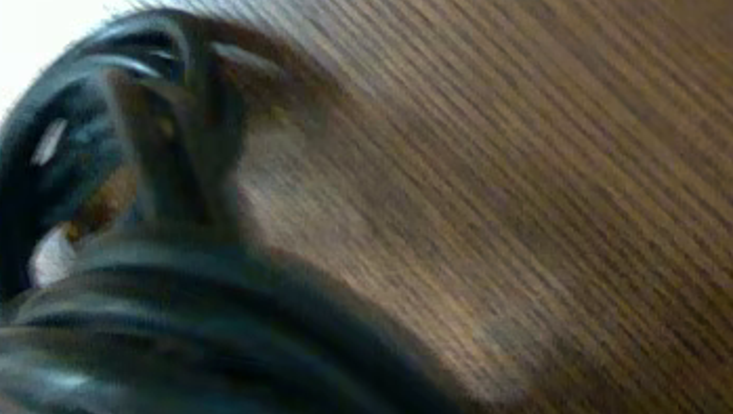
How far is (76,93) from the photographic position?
13.1 centimetres

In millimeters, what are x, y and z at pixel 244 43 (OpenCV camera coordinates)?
(-22, -30, 131)

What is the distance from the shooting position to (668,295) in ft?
0.335

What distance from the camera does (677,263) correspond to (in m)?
0.101

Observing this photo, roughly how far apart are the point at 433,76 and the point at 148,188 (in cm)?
4.9

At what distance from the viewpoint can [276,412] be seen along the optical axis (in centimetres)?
7.5

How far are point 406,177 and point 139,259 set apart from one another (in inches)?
2.00

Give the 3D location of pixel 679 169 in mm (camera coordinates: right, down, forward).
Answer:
(47, -6, 100)

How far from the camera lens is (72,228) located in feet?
0.488

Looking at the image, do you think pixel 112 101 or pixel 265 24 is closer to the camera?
pixel 112 101

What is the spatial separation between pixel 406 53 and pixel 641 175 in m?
0.043

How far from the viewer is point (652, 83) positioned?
0.100m

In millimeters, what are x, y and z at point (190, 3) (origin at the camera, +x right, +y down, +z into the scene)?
(-34, -39, 135)

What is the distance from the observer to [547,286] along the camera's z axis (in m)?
0.110

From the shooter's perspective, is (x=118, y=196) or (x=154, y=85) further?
(x=118, y=196)

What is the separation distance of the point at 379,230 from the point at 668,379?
5.4 centimetres

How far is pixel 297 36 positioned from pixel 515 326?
0.064 m

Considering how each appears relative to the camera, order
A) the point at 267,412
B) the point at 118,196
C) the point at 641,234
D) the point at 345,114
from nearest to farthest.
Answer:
the point at 267,412
the point at 641,234
the point at 345,114
the point at 118,196

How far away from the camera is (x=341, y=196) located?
126mm

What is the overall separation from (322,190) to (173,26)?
4.0 centimetres

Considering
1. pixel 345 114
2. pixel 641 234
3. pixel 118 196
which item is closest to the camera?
pixel 641 234

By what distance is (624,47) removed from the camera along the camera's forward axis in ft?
0.334
